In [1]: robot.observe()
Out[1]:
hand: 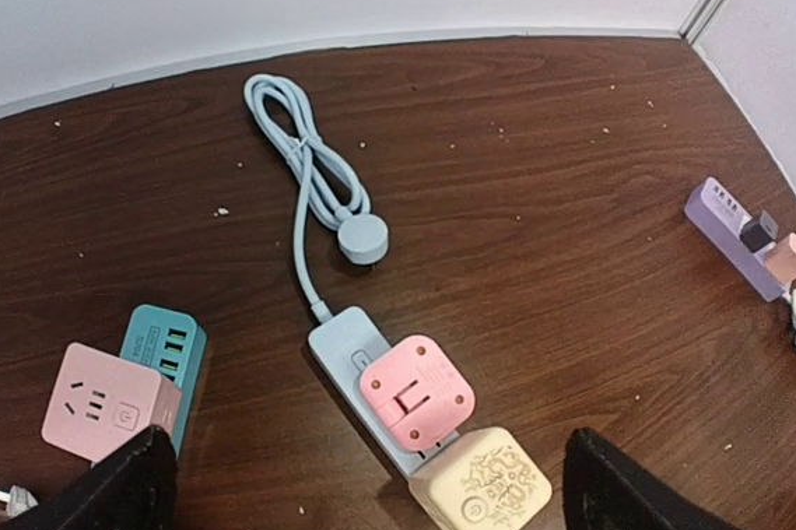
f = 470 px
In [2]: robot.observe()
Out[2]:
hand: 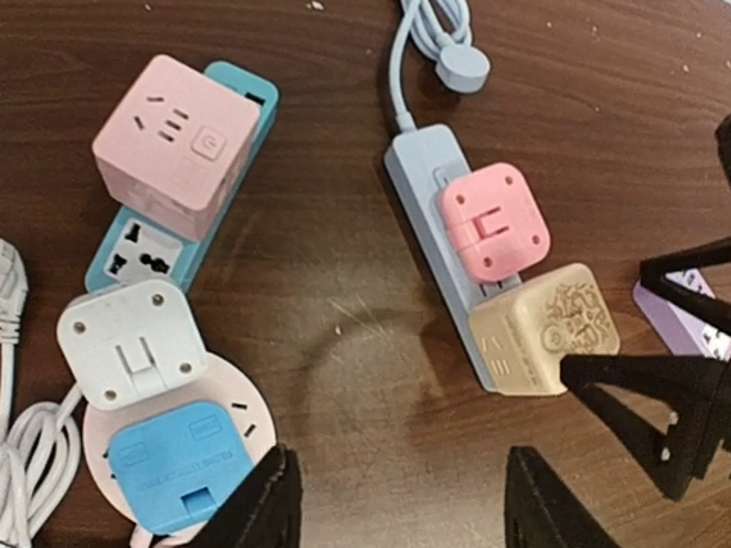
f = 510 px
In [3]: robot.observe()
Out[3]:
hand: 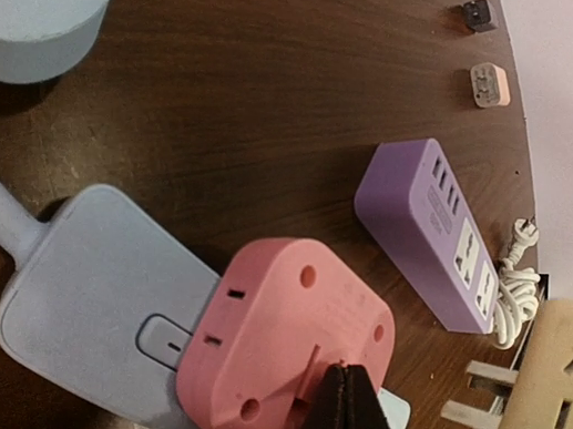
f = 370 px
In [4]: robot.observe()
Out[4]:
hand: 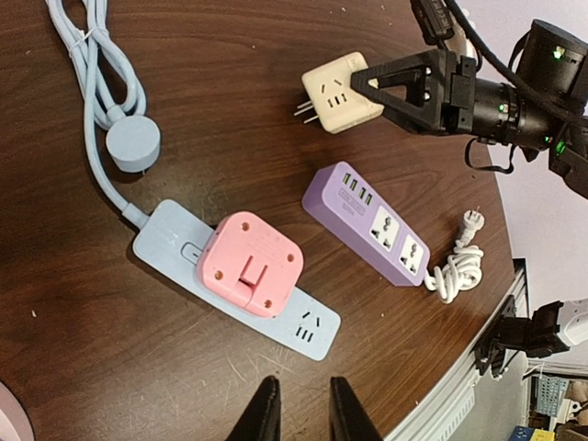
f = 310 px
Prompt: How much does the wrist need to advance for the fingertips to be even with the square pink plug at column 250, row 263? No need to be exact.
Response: 108 mm

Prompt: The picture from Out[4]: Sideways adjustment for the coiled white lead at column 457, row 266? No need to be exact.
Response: 204 mm to the right

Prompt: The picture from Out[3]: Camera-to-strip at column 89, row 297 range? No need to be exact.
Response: 64 mm

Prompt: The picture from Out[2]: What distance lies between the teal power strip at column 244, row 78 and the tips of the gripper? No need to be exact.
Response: 258 mm

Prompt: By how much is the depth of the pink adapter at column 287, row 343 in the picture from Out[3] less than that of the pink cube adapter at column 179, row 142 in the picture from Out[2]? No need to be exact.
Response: 125 mm

